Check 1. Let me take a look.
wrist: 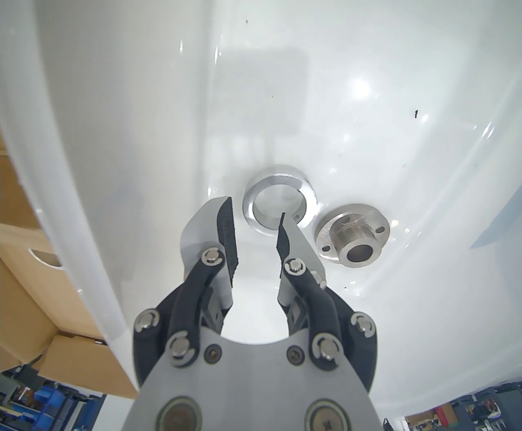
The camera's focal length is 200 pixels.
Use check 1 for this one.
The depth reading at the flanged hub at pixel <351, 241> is 13.7 centimetres.
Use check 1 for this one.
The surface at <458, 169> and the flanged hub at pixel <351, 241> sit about 9.0 centimetres from each other.
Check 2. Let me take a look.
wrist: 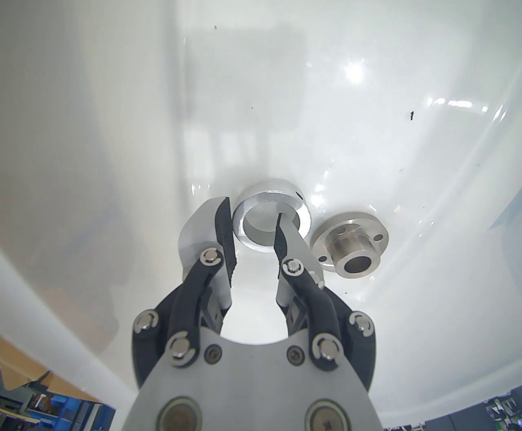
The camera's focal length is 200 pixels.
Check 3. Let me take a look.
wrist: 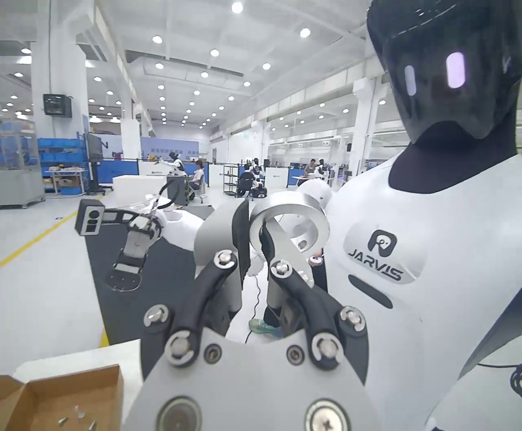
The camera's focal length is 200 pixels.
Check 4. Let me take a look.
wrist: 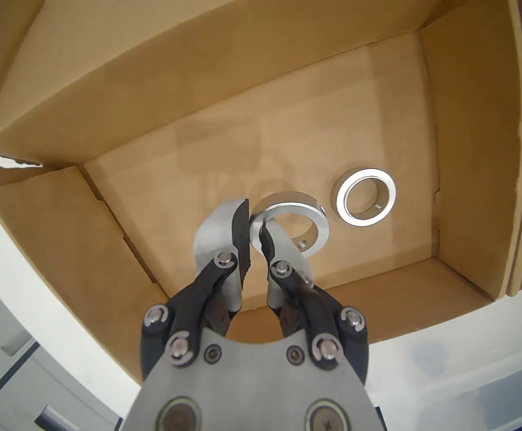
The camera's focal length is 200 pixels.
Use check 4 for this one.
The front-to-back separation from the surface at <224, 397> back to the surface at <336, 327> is 2.4 centimetres.
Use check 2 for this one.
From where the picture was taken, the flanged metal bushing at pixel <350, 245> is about 13.1 centimetres away.
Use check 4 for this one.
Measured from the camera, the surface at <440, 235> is 17.7 centimetres away.
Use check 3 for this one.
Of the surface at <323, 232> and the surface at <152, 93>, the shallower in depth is the surface at <323, 232>.
